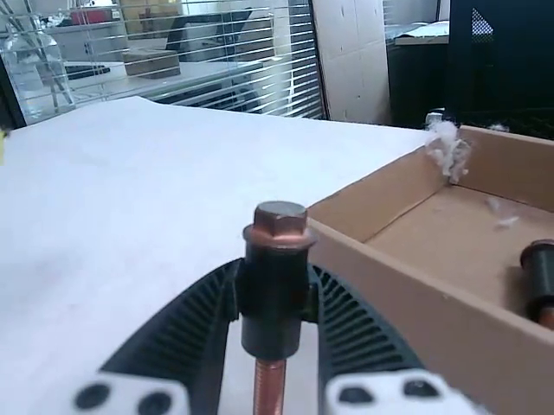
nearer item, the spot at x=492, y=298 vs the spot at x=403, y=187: the spot at x=492, y=298
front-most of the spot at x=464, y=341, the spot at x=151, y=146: the spot at x=464, y=341
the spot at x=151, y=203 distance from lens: 30.9 cm
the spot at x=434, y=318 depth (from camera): 12.9 cm
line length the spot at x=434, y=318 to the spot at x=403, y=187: 10.3 cm
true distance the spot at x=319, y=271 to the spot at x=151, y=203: 22.4 cm
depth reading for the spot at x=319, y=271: 11.9 cm
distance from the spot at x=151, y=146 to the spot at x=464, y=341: 39.2 cm
